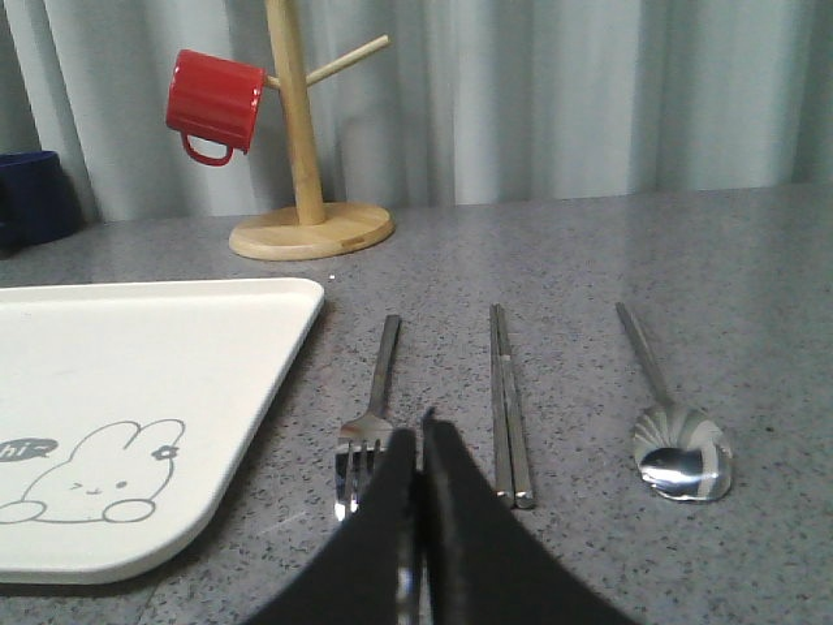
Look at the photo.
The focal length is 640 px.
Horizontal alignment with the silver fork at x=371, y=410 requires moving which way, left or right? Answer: left
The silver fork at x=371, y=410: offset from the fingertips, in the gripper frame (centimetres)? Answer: 2.4 cm left / 8.8 cm down / 17.2 cm forward
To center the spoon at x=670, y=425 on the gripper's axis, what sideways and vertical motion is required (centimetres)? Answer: 10.5 cm right / 7.5 cm down
